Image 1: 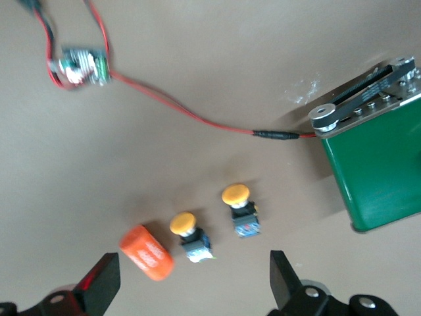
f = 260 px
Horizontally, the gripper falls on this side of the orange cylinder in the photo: right
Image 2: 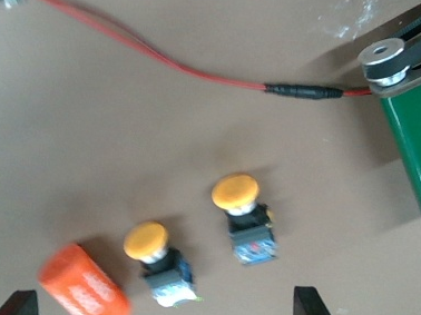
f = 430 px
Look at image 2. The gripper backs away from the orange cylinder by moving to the right.
